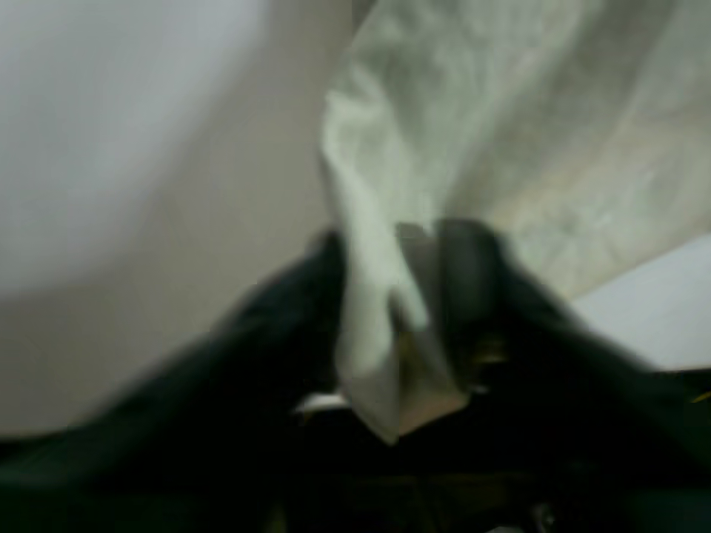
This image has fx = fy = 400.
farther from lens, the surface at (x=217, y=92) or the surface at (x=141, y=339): surface at (x=141, y=339)
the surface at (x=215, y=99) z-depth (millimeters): 216
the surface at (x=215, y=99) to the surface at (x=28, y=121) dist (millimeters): 105
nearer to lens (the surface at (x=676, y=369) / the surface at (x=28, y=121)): surface at (x=676, y=369)
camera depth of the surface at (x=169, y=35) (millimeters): 215
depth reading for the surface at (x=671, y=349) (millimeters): 180
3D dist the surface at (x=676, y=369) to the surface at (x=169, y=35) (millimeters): 305
